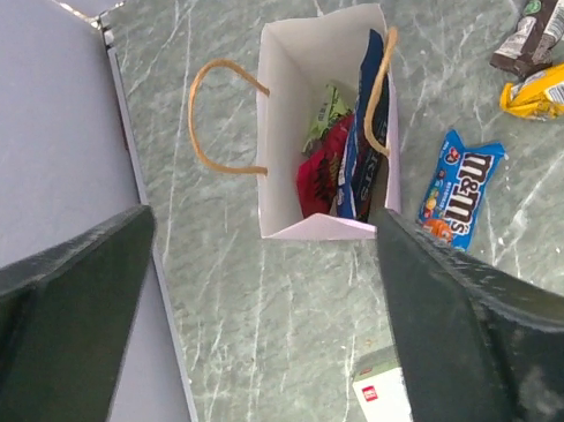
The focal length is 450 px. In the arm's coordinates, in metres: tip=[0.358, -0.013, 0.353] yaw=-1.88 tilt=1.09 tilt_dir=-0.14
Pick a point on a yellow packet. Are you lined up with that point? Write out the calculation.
Yellow packet: at (563, 87)
Where the gripper would land if lowered vertically: (357, 234)
Error right in the picture ~ 0.165 m
Error up in the picture ~ 0.135 m
Picture right, in the arm's axes = (cos(yaw), sin(yaw)) = (cos(-1.88), sin(-1.88)) = (-0.304, -0.953)
Picture up, in the arm's axes = (-sin(yaw), cos(yaw)) = (0.953, -0.304)
Move = error right * picture right + error up * picture up = 0.165 * (-0.304, -0.953) + 0.135 * (0.953, -0.304) = (0.078, -0.198) m
New position = tip + move = (0.358, -0.013) + (0.078, -0.198) = (0.436, -0.211) m
Distance to move = sqrt(0.078**2 + (-0.198)**2) = 0.213 m
Lined up (within 0.02 m)? 0.213 >= 0.02, so no
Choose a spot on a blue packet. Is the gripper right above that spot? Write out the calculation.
Blue packet: at (463, 173)
Where the gripper would land if lowered vertically: (357, 234)
Error right in the picture ~ 0.076 m
Error up in the picture ~ 0.062 m
Picture right, in the arm's axes = (cos(yaw), sin(yaw)) = (cos(-1.88), sin(-1.88)) = (-0.304, -0.953)
Picture up, in the arm's axes = (-sin(yaw), cos(yaw)) = (0.953, -0.304)
Move = error right * picture right + error up * picture up = 0.076 * (-0.304, -0.953) + 0.062 * (0.953, -0.304) = (0.036, -0.091) m
New position = tip + move = (0.358, -0.013) + (0.036, -0.091) = (0.394, -0.104) m
Distance to move = sqrt(0.036**2 + (-0.091)**2) = 0.098 m
Lined up (within 0.02 m)? 0.098 >= 0.02, so no
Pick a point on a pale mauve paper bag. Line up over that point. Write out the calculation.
Pale mauve paper bag: at (307, 54)
Where the gripper would land if lowered vertically: (357, 234)
Error right in the picture ~ -0.042 m
Error up in the picture ~ 0.144 m
Picture right, in the arm's axes = (cos(yaw), sin(yaw)) = (cos(-1.88), sin(-1.88)) = (-0.304, -0.953)
Picture up, in the arm's axes = (-sin(yaw), cos(yaw)) = (0.953, -0.304)
Move = error right * picture right + error up * picture up = -0.042 * (-0.304, -0.953) + 0.144 * (0.953, -0.304) = (0.150, -0.004) m
New position = tip + move = (0.358, -0.013) + (0.150, -0.004) = (0.508, -0.017) m
Distance to move = sqrt(0.150**2 + (-0.004)**2) = 0.150 m
Lined up before the move (within 0.02 m)? 0.150 >= 0.02, so no
